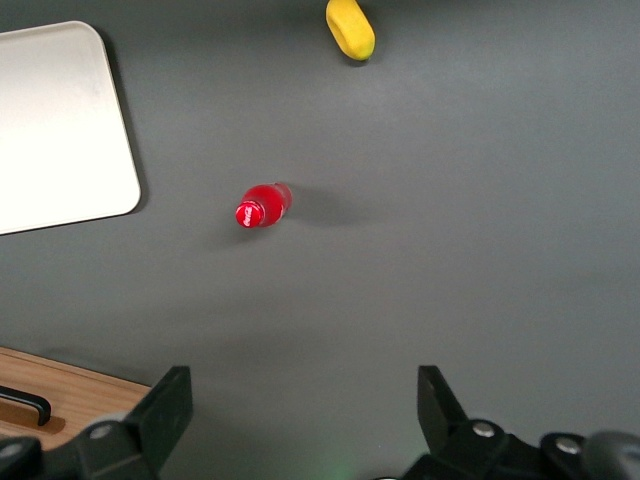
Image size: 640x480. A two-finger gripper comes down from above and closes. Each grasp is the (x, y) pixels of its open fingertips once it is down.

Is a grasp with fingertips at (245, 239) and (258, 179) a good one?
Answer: Yes

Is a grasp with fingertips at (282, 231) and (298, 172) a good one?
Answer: No

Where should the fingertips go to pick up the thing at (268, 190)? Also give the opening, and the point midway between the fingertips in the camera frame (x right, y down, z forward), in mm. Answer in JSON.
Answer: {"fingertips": [[246, 242], [272, 182]], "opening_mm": 80, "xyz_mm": [-80, -34, 470]}

